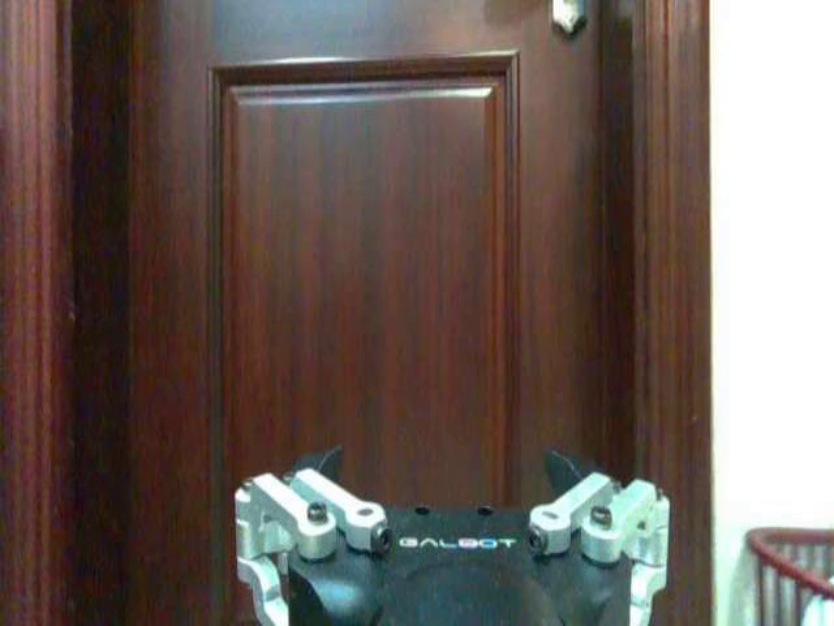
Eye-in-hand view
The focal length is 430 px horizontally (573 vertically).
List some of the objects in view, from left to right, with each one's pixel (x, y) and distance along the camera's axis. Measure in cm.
1. brown wooden door: [374, 228], 60.7 cm
2. red basket: [795, 566], 40.0 cm

